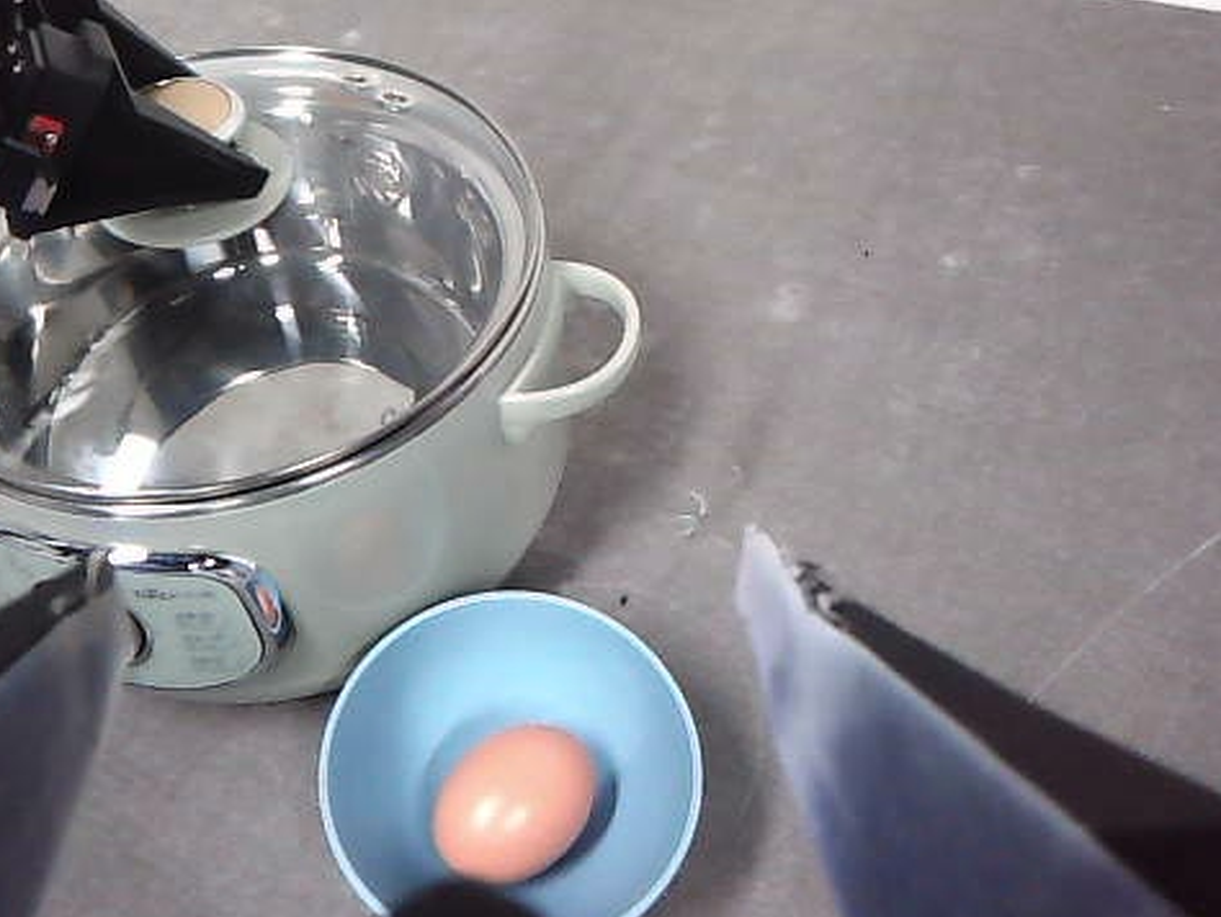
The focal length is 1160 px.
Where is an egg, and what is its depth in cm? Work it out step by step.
Pixel: (519, 802)
Endpoints: (451, 868), (580, 739)
Span in pixels = √((580 - 451)² + (868 - 739)²) = 182 px
Actual span ≈ 5.9 cm
Depth = focal length · actual span / span in pixels = 1160 · 5.9 / 182 = 37.6 cm
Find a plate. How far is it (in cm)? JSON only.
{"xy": [374, 735], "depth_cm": 39.7}
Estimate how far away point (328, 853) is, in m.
0.405
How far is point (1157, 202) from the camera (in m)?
0.579
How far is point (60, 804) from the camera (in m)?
0.113
